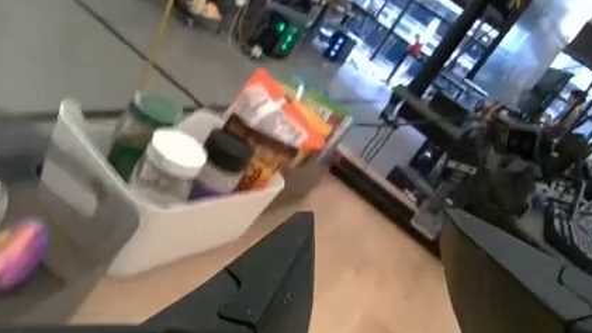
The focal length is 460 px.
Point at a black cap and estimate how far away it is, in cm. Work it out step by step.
Pixel: (231, 153)
Edge pixels: (206, 141), (248, 162)
Apparent size = √((248 - 206)² + (162 - 141)²) = 47 px
Actual size ≈ 4.2 cm
Distance = focal length × actual size / apparent size = 460 × 4.2 / 47 = 41.1 cm
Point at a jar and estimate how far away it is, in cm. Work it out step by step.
Pixel: (175, 159)
Edge pixels: (144, 154), (194, 181)
Apparent size = √((194 - 144)² + (181 - 154)²) = 57 px
Actual size ≈ 4.2 cm
Distance = focal length × actual size / apparent size = 460 × 4.2 / 57 = 33.9 cm
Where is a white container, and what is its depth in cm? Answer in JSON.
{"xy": [183, 229], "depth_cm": 37.5}
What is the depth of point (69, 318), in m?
0.310
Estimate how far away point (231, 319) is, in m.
0.059
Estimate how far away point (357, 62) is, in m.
5.530
